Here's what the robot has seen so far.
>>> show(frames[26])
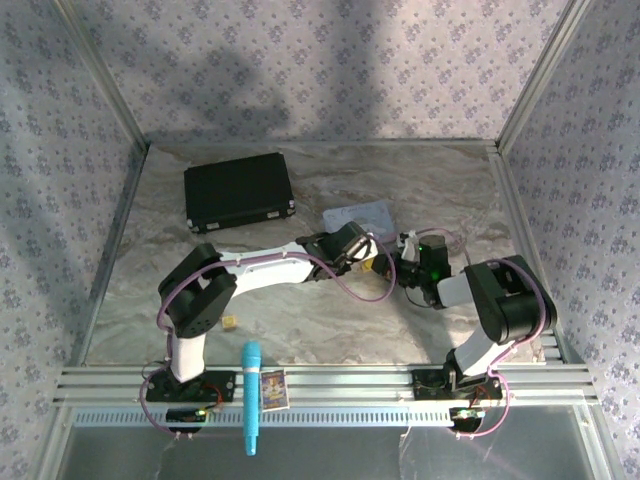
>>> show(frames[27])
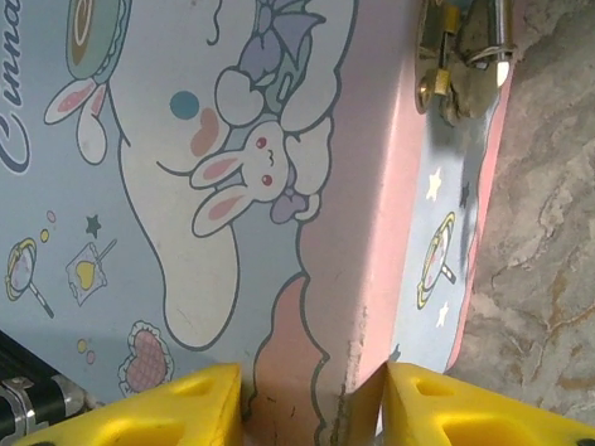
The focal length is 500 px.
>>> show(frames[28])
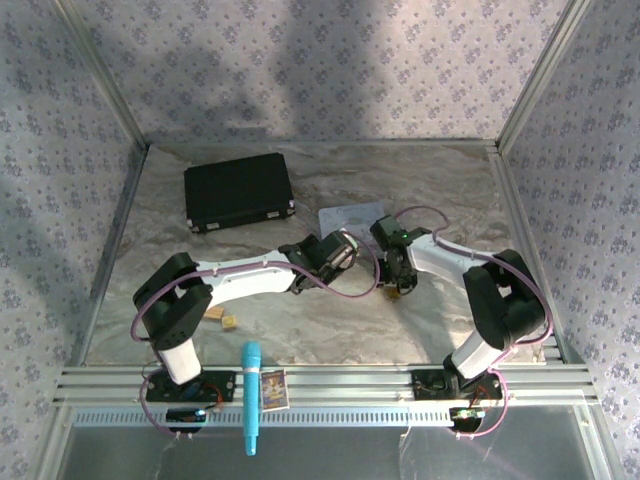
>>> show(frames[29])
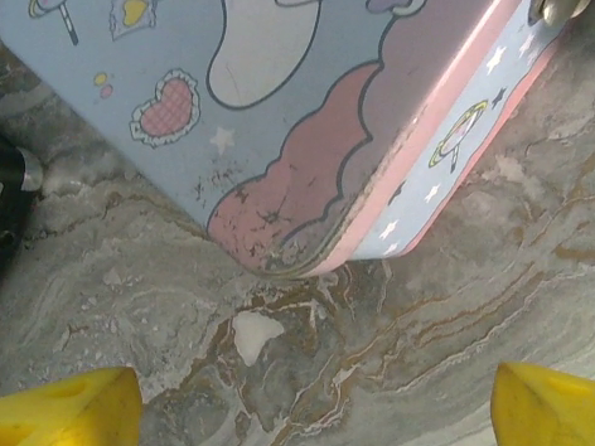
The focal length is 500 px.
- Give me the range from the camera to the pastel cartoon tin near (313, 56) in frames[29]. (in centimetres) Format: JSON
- {"value_cm": 9.3}
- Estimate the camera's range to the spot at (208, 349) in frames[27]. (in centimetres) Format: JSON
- {"value_cm": 9.7}
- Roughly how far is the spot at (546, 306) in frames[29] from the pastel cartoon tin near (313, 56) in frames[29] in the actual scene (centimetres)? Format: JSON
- {"value_cm": 9.9}
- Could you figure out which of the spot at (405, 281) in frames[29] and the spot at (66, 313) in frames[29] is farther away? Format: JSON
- {"value": "spot at (66, 313) in frames[29]"}
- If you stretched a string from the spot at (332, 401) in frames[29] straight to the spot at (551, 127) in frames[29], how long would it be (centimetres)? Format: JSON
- {"value_cm": 11.1}
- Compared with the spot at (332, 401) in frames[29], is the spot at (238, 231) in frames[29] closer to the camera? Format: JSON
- {"value": true}
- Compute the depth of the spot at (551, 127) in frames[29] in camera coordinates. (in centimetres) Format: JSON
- {"value_cm": 14.0}
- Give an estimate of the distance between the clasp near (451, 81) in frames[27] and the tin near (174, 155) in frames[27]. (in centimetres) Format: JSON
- {"value_cm": 5.6}
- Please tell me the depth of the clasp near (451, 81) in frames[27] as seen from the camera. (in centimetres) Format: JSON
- {"value_cm": 9.0}
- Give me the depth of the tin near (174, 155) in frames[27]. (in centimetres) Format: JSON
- {"value_cm": 10.0}
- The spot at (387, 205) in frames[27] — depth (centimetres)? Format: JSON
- {"value_cm": 7.8}
